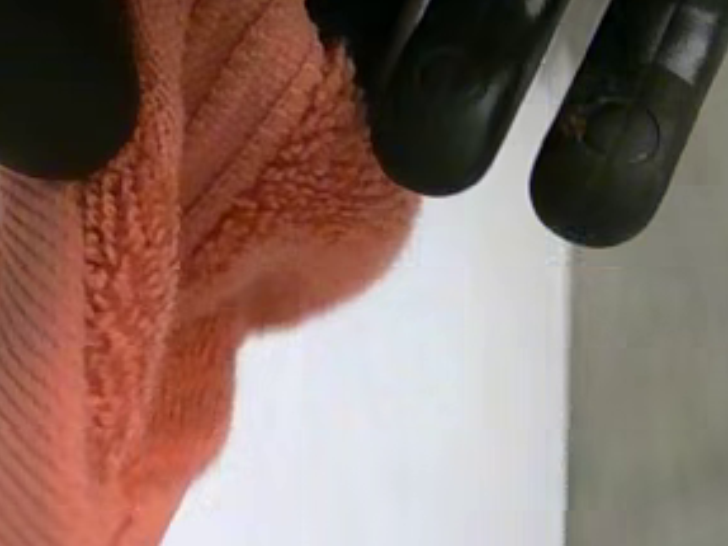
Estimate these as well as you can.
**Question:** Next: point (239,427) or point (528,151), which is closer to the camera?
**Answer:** point (239,427)

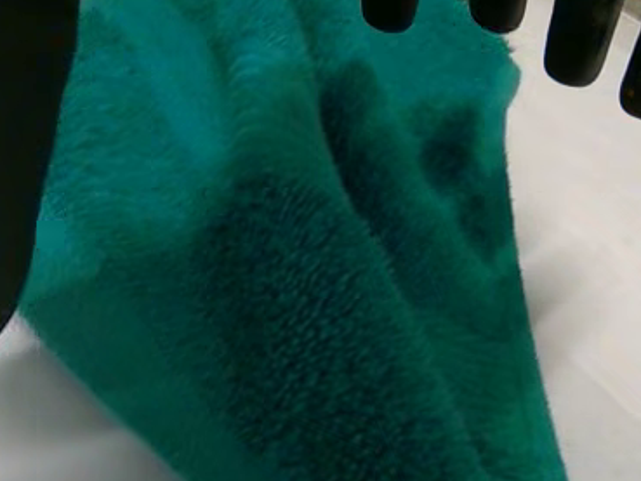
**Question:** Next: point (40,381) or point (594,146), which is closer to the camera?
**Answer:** point (40,381)

